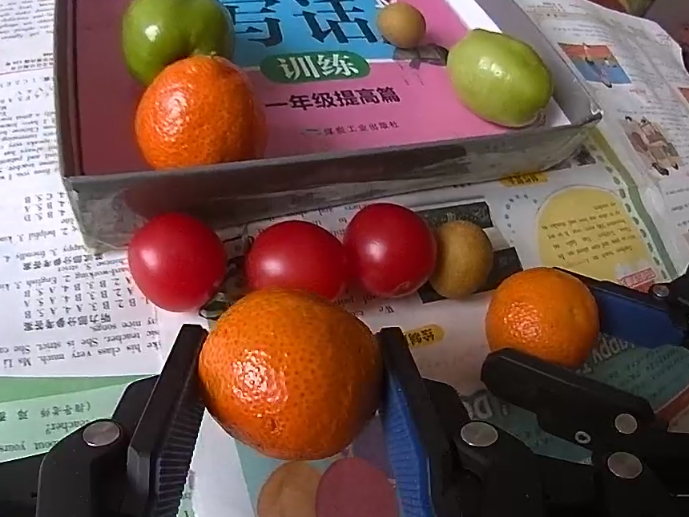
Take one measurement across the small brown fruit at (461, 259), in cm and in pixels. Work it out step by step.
Actual size ≈ 2.7 cm
Edges: (457, 297), (467, 221)
Size in the image = √((467 - 457)² + (297 - 221)²) = 77 px
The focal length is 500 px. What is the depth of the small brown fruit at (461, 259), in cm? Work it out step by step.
Distance from the camera = focal length · actual size / size in the image = 500 · 2.7 / 77 = 17.5 cm
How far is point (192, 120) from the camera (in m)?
0.137
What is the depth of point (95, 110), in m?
0.177
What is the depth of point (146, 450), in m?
0.074
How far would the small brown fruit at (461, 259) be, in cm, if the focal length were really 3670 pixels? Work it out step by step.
Distance from the camera = focal length · actual size / size in the image = 3670 · 2.7 / 77 = 128.7 cm
